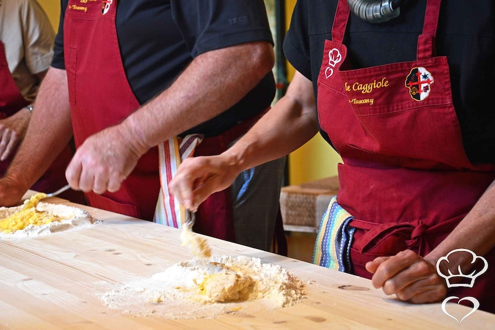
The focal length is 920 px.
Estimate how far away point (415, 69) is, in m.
1.257
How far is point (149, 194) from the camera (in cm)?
163.8
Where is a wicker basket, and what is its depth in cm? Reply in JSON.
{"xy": [307, 201], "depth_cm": 271.9}
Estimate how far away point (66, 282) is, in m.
1.199
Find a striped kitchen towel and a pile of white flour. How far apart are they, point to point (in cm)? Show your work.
Striped kitchen towel: at (167, 173), depth: about 158.0 cm
Pile of white flour: at (208, 289), depth: about 114.4 cm
Offset across the image: about 16.7 cm
Depth offset = 158.0 - 114.4 = 43.6 cm
Distance = sqrt(offset across the image^2 + depth offset^2) = sqrt(16.7^2 + 43.6^2) = 46.7 cm
